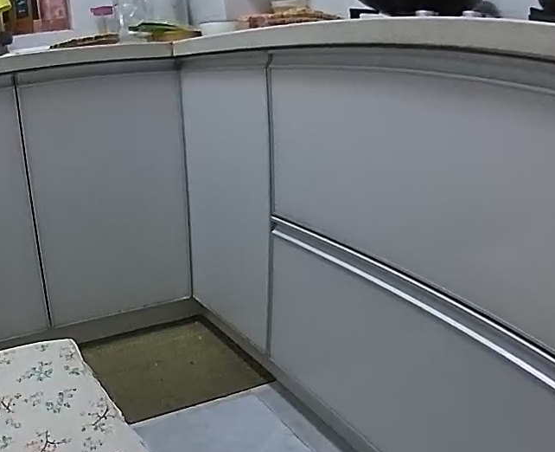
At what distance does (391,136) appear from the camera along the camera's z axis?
77.7 centimetres

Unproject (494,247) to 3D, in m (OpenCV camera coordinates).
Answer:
(0.283, 0.011, 0.650)

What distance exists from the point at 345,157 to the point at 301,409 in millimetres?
572

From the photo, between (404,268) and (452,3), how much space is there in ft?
1.855

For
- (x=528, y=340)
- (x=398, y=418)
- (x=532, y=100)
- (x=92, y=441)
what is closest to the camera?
(x=92, y=441)

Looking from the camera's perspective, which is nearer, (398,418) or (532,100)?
(532,100)

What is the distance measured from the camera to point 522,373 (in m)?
0.624

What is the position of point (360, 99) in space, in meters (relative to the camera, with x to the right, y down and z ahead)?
(0.136, -0.199, 0.816)

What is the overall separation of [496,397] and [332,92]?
1.702 ft

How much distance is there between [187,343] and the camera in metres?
1.382

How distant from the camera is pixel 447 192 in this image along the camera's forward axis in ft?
2.319

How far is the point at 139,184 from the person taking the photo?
1.309m

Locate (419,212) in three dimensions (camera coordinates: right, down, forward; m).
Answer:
(0.206, -0.027, 0.755)

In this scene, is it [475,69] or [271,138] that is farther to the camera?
[271,138]

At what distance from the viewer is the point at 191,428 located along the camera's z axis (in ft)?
3.423

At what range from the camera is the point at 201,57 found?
1196 millimetres

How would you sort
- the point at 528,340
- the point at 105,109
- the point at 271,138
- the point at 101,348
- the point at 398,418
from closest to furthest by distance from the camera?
the point at 528,340 → the point at 398,418 → the point at 271,138 → the point at 105,109 → the point at 101,348

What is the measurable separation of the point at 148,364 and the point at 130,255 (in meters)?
0.286

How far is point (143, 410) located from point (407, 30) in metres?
0.918

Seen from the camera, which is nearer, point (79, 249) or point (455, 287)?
point (455, 287)

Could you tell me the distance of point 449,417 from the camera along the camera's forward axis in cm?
73.8

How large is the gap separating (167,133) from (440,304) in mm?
836

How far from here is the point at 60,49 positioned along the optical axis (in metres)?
1.117
